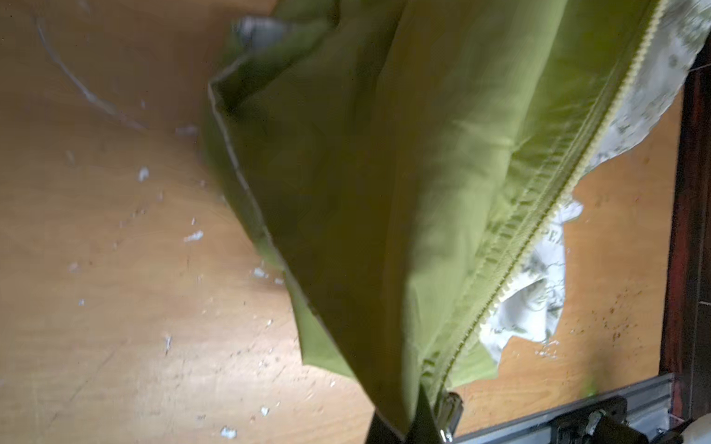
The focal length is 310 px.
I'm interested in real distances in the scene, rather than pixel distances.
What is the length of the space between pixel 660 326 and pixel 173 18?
0.84 m

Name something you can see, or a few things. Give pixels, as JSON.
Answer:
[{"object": "small metal slider", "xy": [448, 412]}, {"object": "green zipper tape", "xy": [567, 173]}]

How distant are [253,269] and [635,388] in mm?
670

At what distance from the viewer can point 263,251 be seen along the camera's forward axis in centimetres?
24.4

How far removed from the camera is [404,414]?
77mm

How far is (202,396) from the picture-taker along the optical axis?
236 millimetres

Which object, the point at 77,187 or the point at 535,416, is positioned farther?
the point at 535,416

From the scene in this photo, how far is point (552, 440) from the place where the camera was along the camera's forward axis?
15.35 inches

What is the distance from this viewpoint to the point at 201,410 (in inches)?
9.27

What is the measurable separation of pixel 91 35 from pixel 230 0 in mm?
84

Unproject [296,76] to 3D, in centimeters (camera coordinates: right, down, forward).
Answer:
(-4.0, -9.7, 23.2)

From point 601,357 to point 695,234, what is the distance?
353 mm

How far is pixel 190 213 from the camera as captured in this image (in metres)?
0.23

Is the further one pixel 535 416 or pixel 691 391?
pixel 691 391

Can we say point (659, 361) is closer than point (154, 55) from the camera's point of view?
No

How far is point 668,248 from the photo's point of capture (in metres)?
0.53

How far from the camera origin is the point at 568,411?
0.41 metres

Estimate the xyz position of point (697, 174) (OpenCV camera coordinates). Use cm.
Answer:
(69.5, -9.3, 54.1)
